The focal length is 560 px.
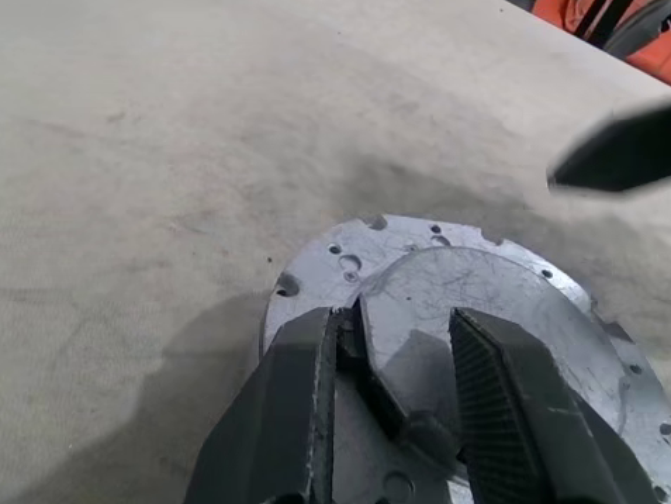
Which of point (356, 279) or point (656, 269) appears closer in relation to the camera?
point (356, 279)

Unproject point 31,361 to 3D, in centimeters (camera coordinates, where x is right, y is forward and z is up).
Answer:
(-6.3, 11.5, -2.3)

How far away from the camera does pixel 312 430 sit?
0.064 meters

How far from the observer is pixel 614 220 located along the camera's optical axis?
253 mm

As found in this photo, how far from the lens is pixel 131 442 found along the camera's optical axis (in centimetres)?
10.9

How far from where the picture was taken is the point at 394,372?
0.098 metres

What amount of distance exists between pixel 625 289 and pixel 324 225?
12.5cm

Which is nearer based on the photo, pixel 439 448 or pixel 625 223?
pixel 439 448

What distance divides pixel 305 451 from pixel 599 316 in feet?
0.325

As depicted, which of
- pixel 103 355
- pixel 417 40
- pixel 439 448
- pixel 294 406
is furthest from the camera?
pixel 417 40

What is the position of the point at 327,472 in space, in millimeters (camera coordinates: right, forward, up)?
(-1, 66, -27)

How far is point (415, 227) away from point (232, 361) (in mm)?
56

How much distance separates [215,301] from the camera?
5.58 inches

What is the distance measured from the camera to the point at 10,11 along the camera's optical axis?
0.681 feet

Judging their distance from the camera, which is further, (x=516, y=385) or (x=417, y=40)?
(x=417, y=40)

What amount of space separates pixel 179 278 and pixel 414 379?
7.3 cm

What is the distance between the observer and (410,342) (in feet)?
0.343

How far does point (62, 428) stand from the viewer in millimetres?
107

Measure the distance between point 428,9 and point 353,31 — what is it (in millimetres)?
103

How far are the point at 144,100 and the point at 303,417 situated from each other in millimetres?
162

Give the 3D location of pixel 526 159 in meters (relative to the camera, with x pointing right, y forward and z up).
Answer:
(0.092, 0.267, 0.044)

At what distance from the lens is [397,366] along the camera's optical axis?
99 mm

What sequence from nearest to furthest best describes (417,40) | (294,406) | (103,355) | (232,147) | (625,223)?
(294,406)
(103,355)
(232,147)
(625,223)
(417,40)
